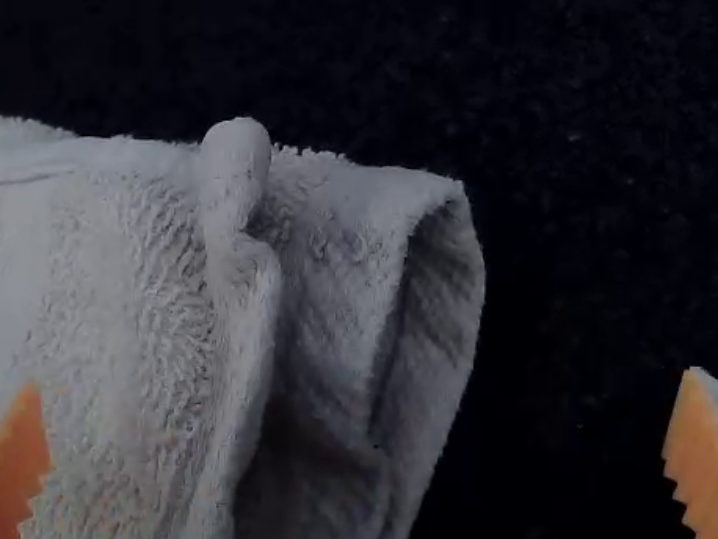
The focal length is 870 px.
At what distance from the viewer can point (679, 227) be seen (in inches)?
5.25

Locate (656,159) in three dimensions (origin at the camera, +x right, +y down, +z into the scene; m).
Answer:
(0.050, -0.019, 0.138)

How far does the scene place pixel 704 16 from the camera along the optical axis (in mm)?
141

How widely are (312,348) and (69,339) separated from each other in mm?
41

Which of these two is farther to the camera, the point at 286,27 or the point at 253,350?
the point at 286,27

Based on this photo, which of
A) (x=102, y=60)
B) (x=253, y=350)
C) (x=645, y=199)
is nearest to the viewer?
(x=253, y=350)

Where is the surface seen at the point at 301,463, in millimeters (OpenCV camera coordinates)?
(-9, 29, 128)

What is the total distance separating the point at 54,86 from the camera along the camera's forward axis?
202 mm

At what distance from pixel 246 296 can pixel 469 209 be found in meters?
0.05

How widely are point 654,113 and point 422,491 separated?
0.07 meters

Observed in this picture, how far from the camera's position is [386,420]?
136 mm

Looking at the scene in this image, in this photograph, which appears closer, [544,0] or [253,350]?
[253,350]

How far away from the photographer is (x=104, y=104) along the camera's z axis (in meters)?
0.19

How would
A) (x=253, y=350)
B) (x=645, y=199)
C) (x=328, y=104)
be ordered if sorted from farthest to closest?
(x=328, y=104) > (x=645, y=199) > (x=253, y=350)

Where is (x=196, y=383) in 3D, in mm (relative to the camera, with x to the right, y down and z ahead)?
(-23, 16, 122)

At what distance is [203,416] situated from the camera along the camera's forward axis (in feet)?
0.40

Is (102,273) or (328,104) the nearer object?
(102,273)

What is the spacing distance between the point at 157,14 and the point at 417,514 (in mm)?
129

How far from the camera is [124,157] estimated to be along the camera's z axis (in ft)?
0.48

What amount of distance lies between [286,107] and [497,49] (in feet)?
0.14

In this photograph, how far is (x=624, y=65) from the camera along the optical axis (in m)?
0.14

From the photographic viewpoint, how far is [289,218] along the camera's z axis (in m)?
0.13
